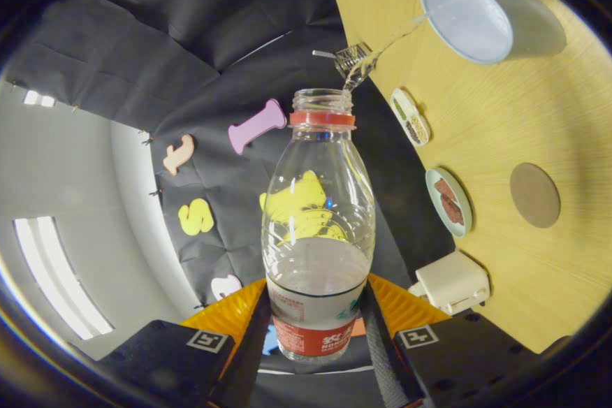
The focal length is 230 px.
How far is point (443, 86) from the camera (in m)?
0.272
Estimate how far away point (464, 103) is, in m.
0.246
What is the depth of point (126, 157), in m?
1.415
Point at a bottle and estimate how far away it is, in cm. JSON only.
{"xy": [320, 196], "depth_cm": 9.5}
